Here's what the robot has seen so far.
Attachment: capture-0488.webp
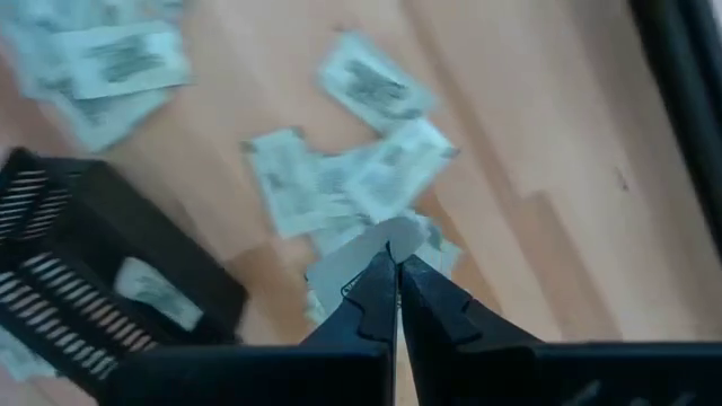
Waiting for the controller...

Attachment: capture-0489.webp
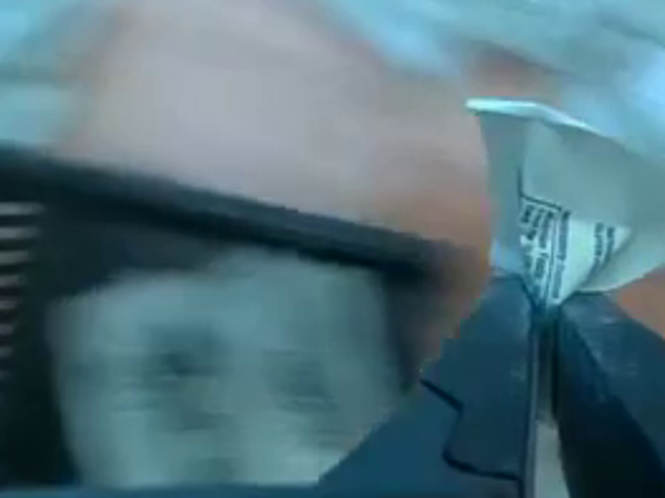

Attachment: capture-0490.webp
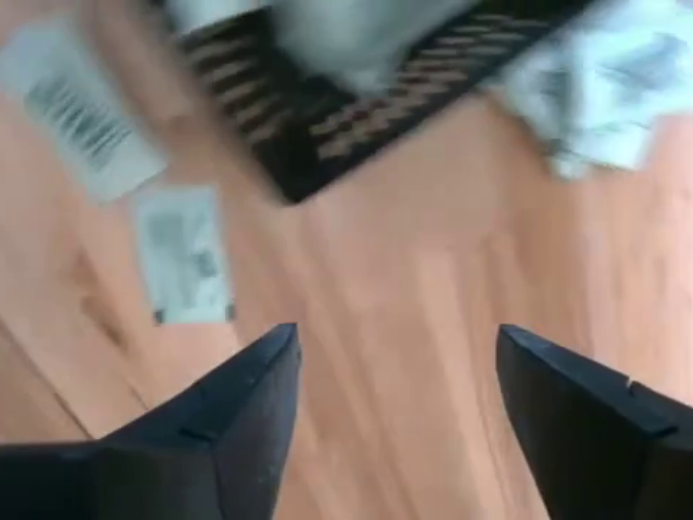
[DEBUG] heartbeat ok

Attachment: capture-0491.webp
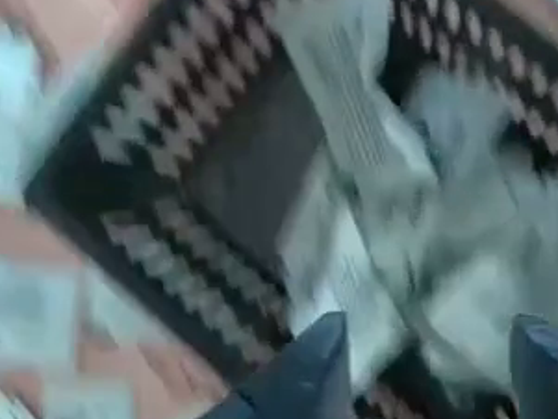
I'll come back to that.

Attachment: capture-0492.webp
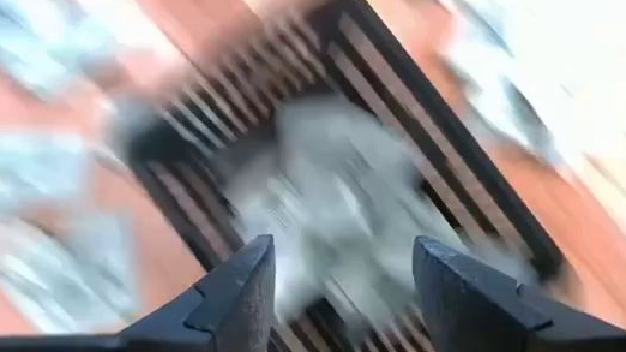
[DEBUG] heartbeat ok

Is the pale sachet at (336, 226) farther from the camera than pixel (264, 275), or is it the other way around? the pale sachet at (336, 226)
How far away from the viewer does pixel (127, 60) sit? 20.6 cm
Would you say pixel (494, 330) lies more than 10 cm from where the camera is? no
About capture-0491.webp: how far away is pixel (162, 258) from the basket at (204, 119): 4.7 cm
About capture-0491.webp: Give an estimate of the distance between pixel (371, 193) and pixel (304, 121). 3.3 cm
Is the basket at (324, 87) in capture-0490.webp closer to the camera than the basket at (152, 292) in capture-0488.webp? yes
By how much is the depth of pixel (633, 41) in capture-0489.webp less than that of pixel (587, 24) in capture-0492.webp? 2.9 cm
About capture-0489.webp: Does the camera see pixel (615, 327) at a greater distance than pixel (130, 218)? no
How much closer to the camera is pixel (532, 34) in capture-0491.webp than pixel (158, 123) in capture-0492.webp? 7.1 cm
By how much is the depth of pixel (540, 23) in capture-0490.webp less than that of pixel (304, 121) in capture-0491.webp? 3.3 cm
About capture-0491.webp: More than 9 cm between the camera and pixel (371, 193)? yes
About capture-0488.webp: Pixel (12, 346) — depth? 29.5 cm
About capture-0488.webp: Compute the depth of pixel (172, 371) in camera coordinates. 3.6 cm
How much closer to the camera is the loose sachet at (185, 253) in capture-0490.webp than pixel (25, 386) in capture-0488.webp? 10.7 cm
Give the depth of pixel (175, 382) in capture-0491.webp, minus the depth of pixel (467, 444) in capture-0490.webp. -3.6 cm
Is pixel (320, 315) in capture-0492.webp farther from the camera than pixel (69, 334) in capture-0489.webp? no
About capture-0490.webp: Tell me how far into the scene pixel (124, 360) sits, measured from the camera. 21.9 cm
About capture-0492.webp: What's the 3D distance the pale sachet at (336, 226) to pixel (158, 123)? 10.7 cm
